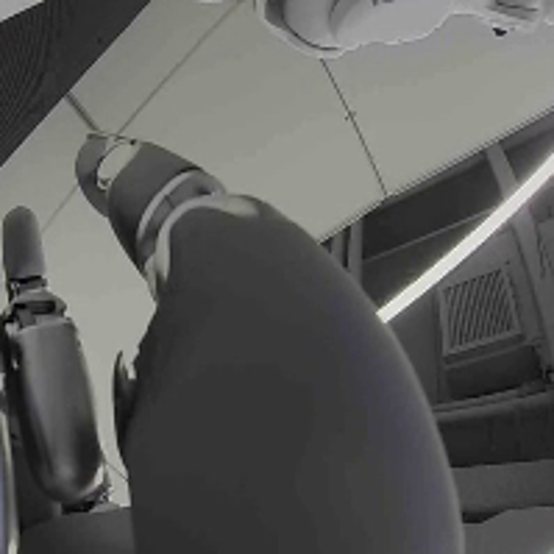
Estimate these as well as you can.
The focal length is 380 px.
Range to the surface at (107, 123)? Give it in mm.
Around 1094 mm.

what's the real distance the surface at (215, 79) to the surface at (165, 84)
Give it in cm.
It comes to 16.9 cm.

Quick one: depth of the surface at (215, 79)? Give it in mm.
Estimated at 1200 mm.

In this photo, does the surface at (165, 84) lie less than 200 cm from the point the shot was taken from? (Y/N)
Y

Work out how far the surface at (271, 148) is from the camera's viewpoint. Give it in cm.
The depth is 131.3 cm.

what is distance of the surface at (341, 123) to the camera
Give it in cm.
Close to 139.0 cm.

